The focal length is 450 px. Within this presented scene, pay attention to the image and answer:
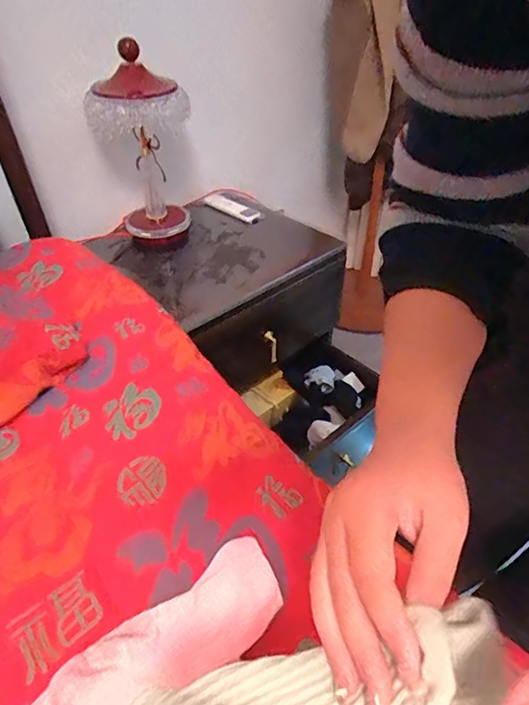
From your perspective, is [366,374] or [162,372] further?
[366,374]

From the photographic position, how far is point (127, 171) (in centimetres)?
96.7

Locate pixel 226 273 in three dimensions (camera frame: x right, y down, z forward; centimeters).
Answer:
(-7.9, -16.4, 93.6)

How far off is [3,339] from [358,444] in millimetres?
728

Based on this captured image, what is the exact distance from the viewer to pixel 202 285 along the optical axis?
90.4 centimetres

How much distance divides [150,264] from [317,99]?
76.9cm

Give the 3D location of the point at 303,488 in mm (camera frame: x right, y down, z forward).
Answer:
(42, 144, 480)

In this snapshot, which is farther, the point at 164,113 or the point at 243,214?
the point at 243,214

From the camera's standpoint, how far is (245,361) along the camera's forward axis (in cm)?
100.1

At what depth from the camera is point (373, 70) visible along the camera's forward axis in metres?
1.020

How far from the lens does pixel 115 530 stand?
45.5 centimetres

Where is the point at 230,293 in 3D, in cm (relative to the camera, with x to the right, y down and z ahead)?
(-6.9, -11.9, 91.1)

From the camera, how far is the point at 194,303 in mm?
875

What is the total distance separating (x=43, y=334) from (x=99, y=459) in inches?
7.70

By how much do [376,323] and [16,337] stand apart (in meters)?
1.213

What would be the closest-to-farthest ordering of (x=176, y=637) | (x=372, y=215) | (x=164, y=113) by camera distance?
(x=176, y=637) < (x=164, y=113) < (x=372, y=215)

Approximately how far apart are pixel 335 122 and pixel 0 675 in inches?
58.95

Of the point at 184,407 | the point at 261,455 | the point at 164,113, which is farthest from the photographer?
the point at 164,113

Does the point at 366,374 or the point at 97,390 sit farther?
the point at 366,374

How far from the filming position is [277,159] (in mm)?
1333

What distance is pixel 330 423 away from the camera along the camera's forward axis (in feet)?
3.496

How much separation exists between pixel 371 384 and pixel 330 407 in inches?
5.24

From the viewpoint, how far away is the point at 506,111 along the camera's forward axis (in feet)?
0.820
